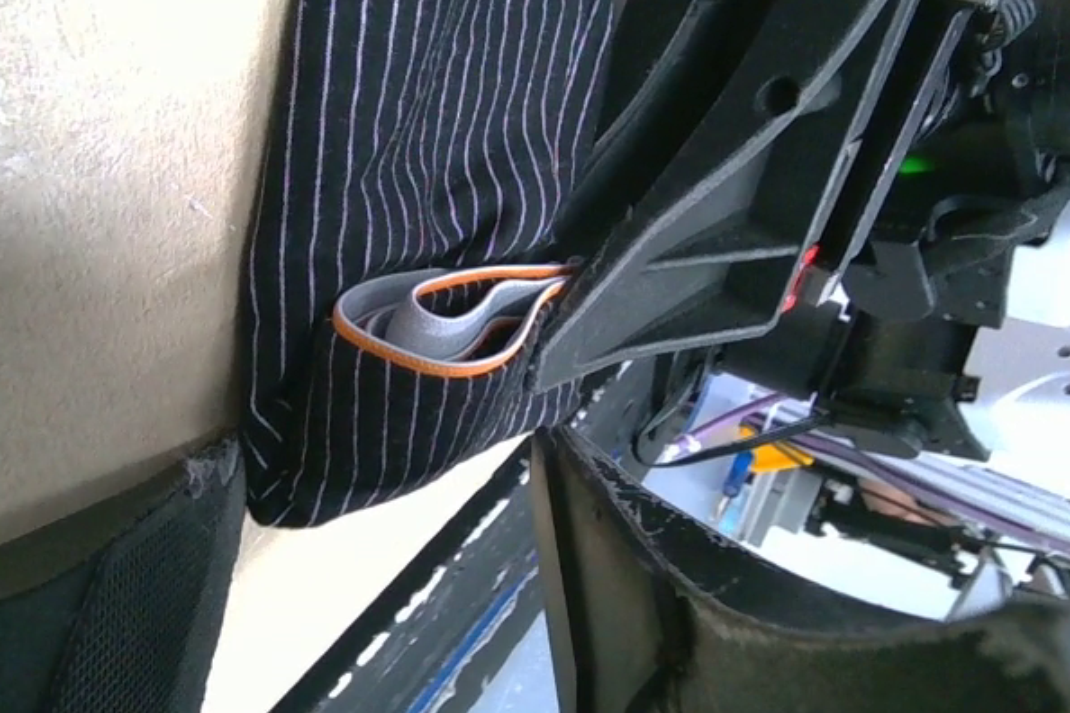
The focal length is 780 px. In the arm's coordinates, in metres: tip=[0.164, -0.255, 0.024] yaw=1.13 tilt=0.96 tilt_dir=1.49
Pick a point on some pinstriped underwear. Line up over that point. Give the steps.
Pinstriped underwear: at (449, 22)
Spot straight below the gripper: (401, 444)
Gap right in the picture ≈ 0.037 m
Gap up in the picture ≈ 0.069 m
Picture right, in the arm's axes = (cos(yaw), sin(yaw)) = (cos(1.13), sin(1.13)) = (0.427, 0.904)
Picture up, in the arm's axes = (-sin(yaw), cos(yaw)) = (-0.904, 0.427)
Move = gap right · picture right + gap up · picture up = 0.037 · (0.427, 0.904) + 0.069 · (-0.904, 0.427) = (-0.047, 0.063) m
Goal = tip + move = (0.164, -0.255) + (-0.047, 0.063) = (0.117, -0.192) m
Length of the move = √((-0.047)² + 0.063²) = 0.079 m
Lined up before moving (within 0.02 m)? 0.079 ≥ 0.02, so no
